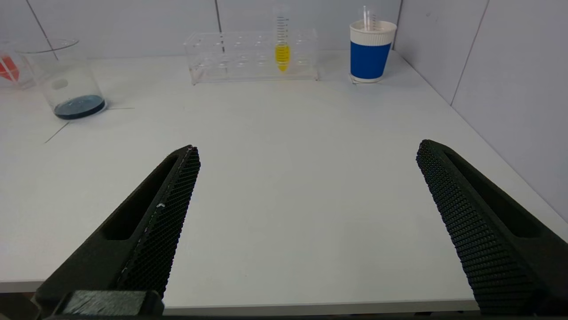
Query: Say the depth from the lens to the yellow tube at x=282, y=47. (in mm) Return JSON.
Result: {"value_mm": 511}
